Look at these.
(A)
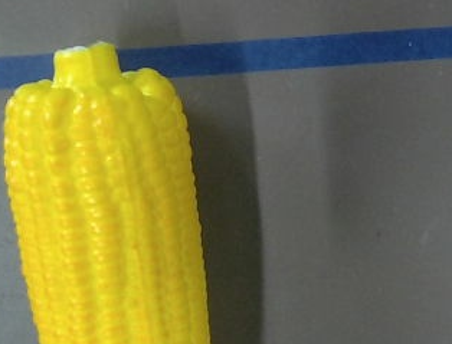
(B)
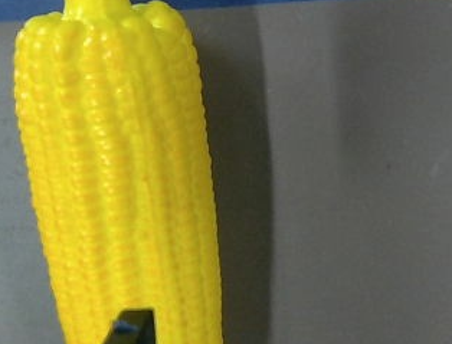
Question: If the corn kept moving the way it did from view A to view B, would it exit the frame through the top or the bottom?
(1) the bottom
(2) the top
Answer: (2)

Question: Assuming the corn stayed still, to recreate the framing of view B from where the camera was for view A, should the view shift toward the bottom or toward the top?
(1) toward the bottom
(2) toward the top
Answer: (1)

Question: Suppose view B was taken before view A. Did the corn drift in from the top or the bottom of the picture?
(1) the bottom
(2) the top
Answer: (2)

